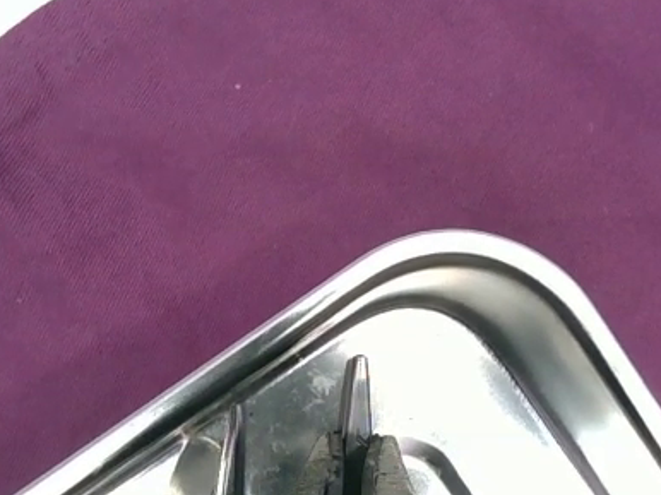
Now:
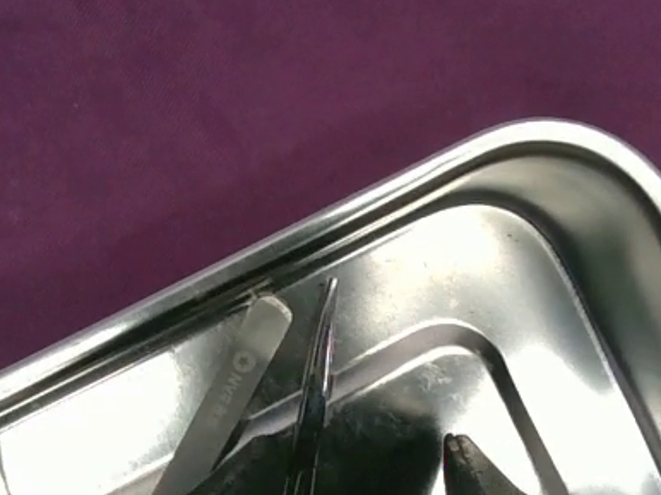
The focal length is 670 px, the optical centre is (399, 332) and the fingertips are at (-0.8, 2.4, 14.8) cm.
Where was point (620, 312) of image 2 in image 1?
[560, 399]
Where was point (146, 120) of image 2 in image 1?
[90, 306]
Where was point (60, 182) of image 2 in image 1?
[7, 376]
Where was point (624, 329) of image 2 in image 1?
[568, 415]
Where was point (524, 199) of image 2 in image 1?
[446, 298]
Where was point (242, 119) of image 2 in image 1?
[185, 290]
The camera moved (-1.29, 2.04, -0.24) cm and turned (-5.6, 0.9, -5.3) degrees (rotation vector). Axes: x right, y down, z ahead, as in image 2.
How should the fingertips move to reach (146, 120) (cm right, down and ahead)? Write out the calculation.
In image 1: (90, 306)
Lens distortion: small
Without the rotation = (90, 306) rotated by (5.6, -0.9, 5.3) degrees = (81, 210)
Parallax in y = 210 - 120 = 90 px
Pixels from centre = 210 - 332 = -122 px
Depth = (focal length · move down - pixels from centre · move ahead) / parallax = (670 · 2.04 - (-122) · (-0.24)) / 90 = (1366.8 - 29.28) / 90 = 1337.52 / 90 = 14.9 cm
Right of the camera = (x - centre x) · depth / focal length = (146 - 399) · 14.9 / 670 = -5.6 cm
Down from the camera = (y - centre y) · depth / focal length = (120 - 332) · 14.9 / 670 = -4.7 cm
From the fingertips = (right, down, depth) - fingertips = (-5.6, -4.7, 14.9) - (-0.8, 2.4, 14.8) = (-4.8, -7.1, 0.1) cm
Would closing now pinch that exact spot? no
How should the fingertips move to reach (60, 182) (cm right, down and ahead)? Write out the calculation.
In image 1: (7, 376)
Lens distortion: small
Without the rotation = (7, 376) rotated by (5.6, -0.9, 5.3) degrees = (-7, 273)
Parallax in y = 273 - 182 = 91 px
Pixels from centre = 273 - 332 = -59 px
Depth = (focal length · move down - pixels from centre · move ahead) / parallax = (670 · 2.04 - (-59) · (-0.24)) / 91 = (1366.8 - 14.16) / 91 = 1352.64 / 91 = 14.9 cm
Right of the camera = (x - centre x) · depth / focal length = (60 - 399) · 14.9 / 670 = -7.5 cm
Down from the camera = (y - centre y) · depth / focal length = (182 - 332) · 14.9 / 670 = -3.3 cm
From the fingertips = (right, down, depth) - fingertips = (-7.5, -3.3, 14.9) - (-0.8, 2.4, 14.8) = (-6.7, -5.7, 0.1) cm
Would closing now pinch that exact spot? no
